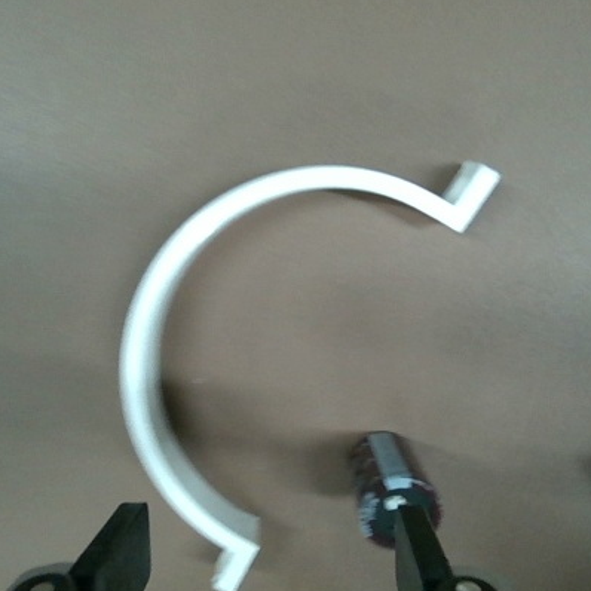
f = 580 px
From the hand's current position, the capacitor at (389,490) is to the right.
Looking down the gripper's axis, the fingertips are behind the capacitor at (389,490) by 3.7 centimetres.
